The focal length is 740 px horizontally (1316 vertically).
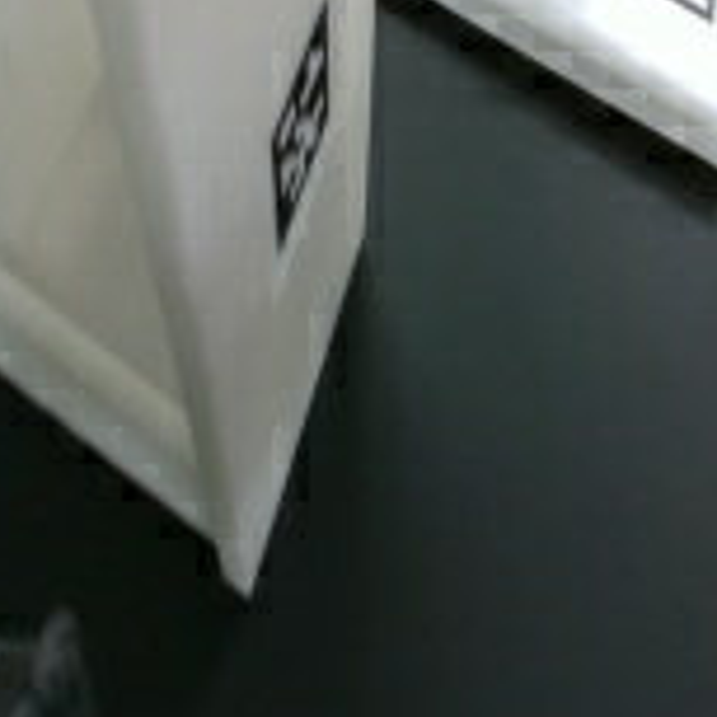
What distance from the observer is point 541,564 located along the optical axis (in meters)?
0.174

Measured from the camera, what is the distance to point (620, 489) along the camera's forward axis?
180 mm

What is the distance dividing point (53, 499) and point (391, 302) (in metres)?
0.083

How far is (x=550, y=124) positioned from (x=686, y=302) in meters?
0.047

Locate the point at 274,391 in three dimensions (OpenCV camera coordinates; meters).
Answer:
(-0.017, 0.004, 0.151)

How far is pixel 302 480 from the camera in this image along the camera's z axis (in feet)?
0.587

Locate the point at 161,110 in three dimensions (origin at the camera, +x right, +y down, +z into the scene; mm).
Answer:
(-21, -15, 83)

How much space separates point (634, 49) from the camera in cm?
20.2

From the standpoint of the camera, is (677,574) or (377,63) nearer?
(677,574)

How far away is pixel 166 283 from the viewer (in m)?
0.103

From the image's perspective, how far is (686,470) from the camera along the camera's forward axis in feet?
0.593

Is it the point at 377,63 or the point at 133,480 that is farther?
the point at 377,63

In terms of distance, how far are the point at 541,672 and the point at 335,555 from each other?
0.050 meters

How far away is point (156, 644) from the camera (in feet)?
0.554

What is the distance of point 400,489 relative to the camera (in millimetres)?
179

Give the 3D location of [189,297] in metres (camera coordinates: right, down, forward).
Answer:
(-0.023, -0.005, 0.104)

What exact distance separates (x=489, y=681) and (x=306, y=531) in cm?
4.6

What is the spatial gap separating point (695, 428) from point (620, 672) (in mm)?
43

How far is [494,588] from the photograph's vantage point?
0.173 meters

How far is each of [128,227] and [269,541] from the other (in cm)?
6.0
